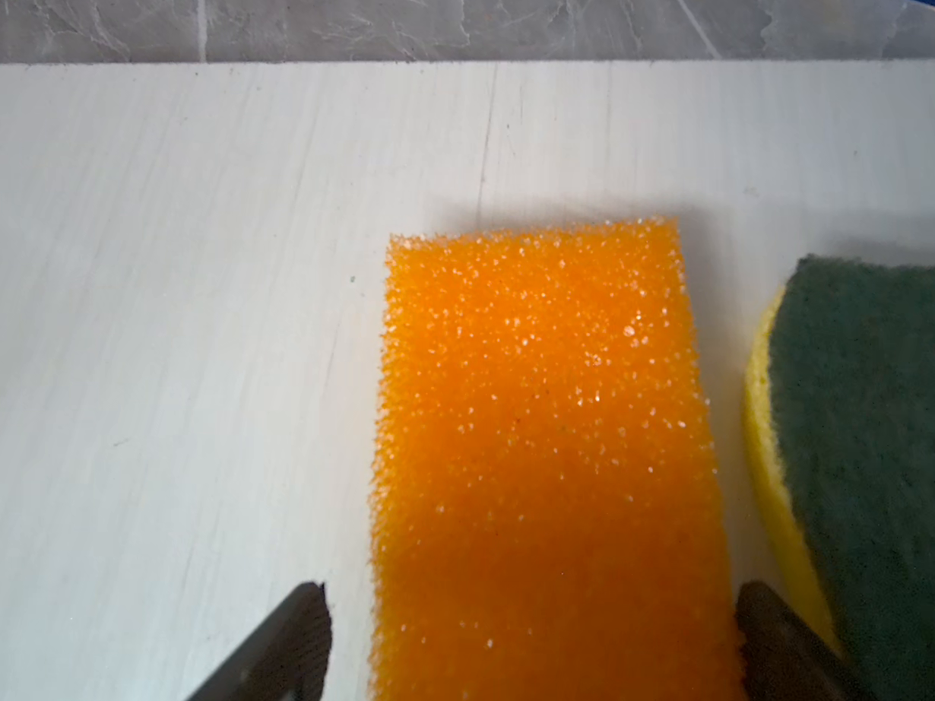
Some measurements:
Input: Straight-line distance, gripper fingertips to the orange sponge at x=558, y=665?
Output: Around 8 millimetres
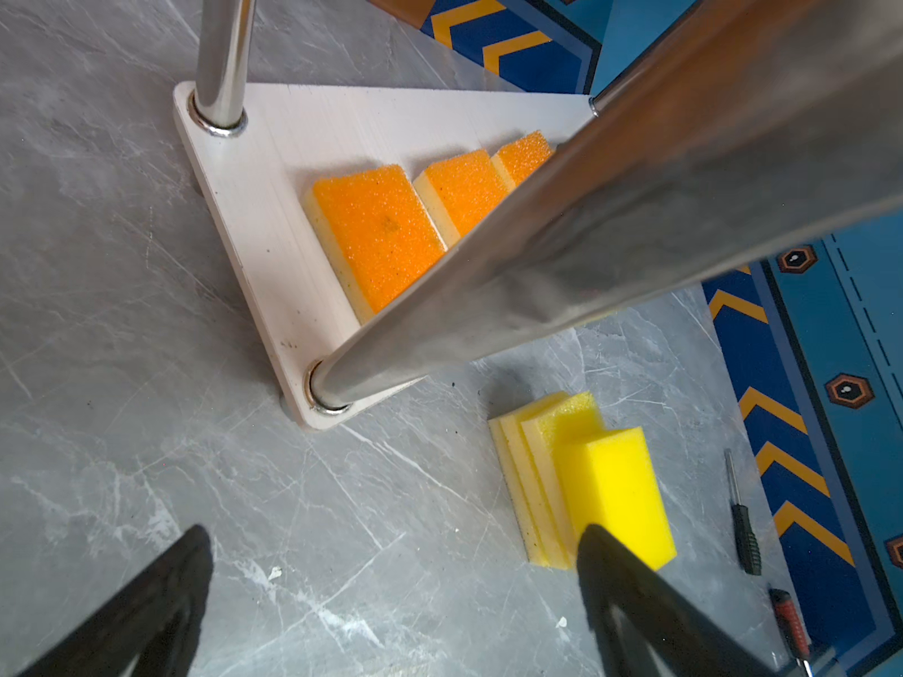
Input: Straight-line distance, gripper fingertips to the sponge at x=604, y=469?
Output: Around 221 millimetres
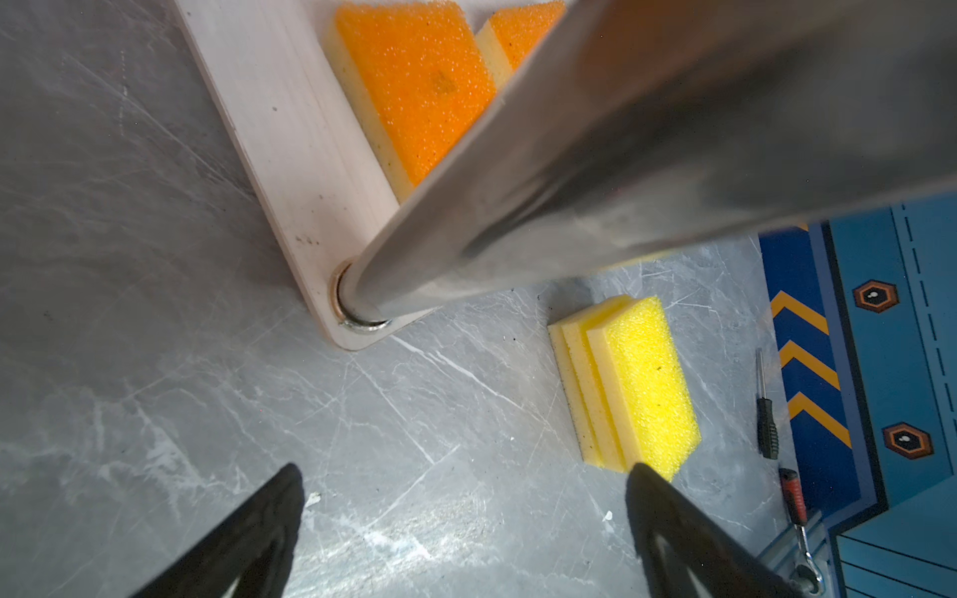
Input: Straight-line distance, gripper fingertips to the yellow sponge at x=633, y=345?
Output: Around 192 millimetres
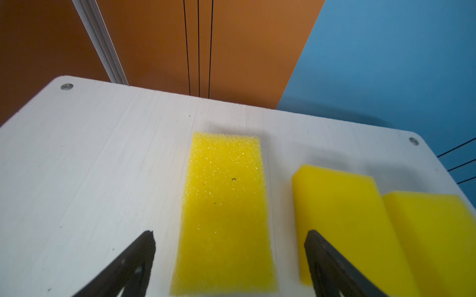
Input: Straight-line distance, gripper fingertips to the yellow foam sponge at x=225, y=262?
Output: Around 24 millimetres
